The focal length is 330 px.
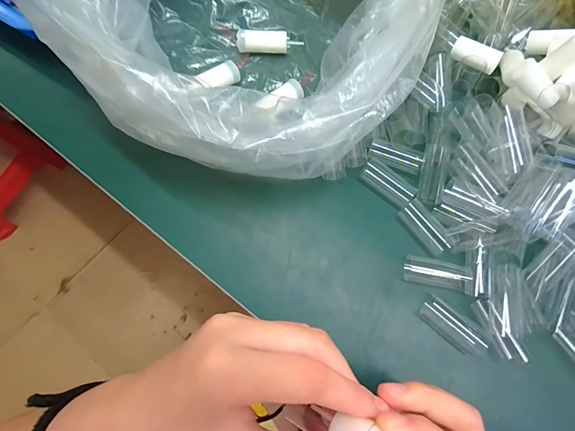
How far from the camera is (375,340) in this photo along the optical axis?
255 millimetres

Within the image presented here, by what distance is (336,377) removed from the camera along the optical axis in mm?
147

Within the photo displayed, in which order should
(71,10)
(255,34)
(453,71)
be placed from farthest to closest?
(255,34), (453,71), (71,10)

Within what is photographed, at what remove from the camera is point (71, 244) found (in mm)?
1113

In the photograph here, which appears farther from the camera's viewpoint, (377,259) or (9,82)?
(9,82)

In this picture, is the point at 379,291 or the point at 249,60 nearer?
the point at 379,291

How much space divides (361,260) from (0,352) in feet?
3.79

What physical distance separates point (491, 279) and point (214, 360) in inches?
8.76

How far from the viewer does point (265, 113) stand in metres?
0.22

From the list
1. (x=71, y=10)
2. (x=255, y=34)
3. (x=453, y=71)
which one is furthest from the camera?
(x=255, y=34)

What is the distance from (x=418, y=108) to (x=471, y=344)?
0.675ft

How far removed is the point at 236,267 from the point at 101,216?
980mm

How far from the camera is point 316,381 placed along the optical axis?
0.14 metres

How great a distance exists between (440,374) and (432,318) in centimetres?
4.0

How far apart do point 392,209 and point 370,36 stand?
0.14 meters

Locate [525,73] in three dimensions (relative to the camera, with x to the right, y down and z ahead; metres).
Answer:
(0.190, -0.113, 0.250)

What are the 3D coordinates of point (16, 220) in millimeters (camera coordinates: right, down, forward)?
(-821, 15, 1086)

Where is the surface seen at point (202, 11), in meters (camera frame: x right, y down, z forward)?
(-0.082, -0.201, 0.331)

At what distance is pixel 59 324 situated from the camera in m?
1.03

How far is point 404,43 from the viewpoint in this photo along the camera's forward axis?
9.01 inches

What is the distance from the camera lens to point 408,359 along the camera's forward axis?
0.25m

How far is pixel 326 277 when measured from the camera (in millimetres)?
272
